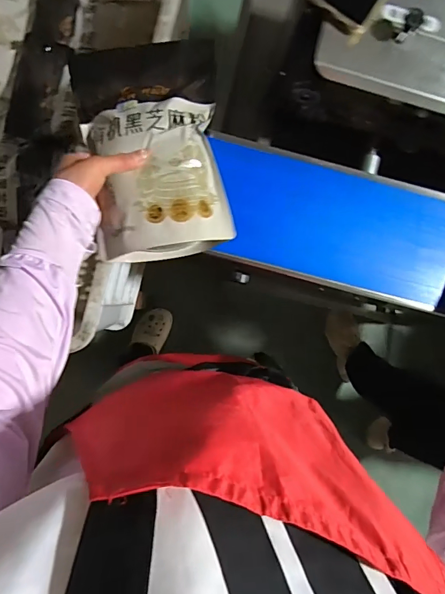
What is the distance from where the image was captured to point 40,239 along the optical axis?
1.286ft

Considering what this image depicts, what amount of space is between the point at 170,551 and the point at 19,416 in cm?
21.1

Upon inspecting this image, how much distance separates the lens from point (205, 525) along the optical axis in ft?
0.633

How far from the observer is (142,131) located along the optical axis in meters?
0.461

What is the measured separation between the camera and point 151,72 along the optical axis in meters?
0.495

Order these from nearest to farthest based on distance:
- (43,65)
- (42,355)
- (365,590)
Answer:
(365,590) → (42,355) → (43,65)

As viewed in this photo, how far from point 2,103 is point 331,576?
820 millimetres

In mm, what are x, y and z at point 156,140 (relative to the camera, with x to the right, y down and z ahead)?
(-73, -172, 460)

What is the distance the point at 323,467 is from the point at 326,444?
0.038m

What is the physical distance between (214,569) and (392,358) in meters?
1.374

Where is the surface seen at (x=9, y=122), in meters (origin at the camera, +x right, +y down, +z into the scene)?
(-0.367, -0.300, 0.721)

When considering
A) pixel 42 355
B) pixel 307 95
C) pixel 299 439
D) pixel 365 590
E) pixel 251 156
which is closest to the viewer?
pixel 365 590

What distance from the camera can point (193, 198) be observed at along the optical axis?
45.5 centimetres

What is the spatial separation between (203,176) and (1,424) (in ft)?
1.024

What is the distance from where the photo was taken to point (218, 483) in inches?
8.07

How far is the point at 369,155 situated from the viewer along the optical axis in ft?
1.843

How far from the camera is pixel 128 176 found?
1.505 ft

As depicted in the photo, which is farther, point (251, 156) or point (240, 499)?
point (251, 156)

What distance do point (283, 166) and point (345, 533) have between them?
53.2 cm

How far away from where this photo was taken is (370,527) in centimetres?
23.0

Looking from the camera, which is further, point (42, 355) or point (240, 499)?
point (42, 355)

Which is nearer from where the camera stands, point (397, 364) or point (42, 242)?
point (42, 242)

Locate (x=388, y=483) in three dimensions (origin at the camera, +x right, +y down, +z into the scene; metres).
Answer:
(0.525, 0.588, 1.328)
